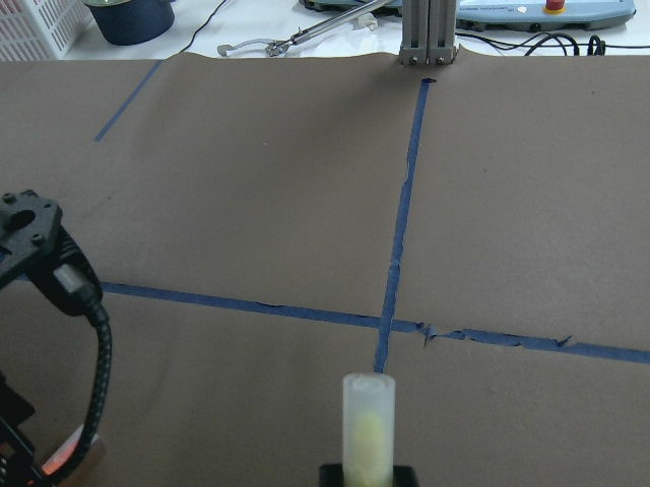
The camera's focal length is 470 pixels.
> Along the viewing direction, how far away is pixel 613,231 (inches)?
Looking through the camera, pixel 613,231 is about 15.8 in away.
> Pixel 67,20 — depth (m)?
Relative to the camera, pixel 67,20 sits at a depth of 0.977 m.
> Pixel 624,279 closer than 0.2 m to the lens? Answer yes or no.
no
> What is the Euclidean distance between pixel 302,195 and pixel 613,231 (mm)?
Measured in 3D, the distance from pixel 302,195 to pixel 613,231 is 285 mm.
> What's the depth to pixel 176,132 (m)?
The distance from the camera to pixel 176,132 is 0.582 m.
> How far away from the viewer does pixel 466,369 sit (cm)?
Seen from the camera, pixel 466,369 lies at a depth of 34.1 cm.
